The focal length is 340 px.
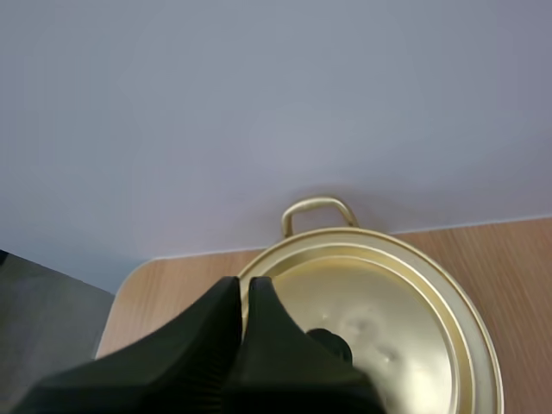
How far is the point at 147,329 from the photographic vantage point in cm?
33.6

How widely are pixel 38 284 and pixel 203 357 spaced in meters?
1.834

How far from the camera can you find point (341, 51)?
15.3 centimetres

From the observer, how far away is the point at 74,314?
1341 mm

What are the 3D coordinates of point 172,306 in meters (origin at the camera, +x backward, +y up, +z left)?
(-0.339, -0.102, 0.112)

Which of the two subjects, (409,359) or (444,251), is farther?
(444,251)

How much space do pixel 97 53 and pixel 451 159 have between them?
212 millimetres

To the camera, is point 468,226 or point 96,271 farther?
point 96,271

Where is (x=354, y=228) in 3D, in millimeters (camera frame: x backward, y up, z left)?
(-226, -15, -48)

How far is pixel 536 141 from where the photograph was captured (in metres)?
0.203

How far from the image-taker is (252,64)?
0.160 m

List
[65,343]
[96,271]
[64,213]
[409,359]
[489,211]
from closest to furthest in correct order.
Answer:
[409,359], [489,211], [64,213], [96,271], [65,343]

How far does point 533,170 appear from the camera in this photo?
22.7cm

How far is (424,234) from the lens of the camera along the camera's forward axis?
288 millimetres

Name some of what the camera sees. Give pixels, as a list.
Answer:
- thin gold loop handle [318, 208]

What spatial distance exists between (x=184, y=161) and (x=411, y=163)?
6.07 inches

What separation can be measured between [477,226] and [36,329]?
1.681 metres

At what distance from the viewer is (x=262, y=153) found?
220mm
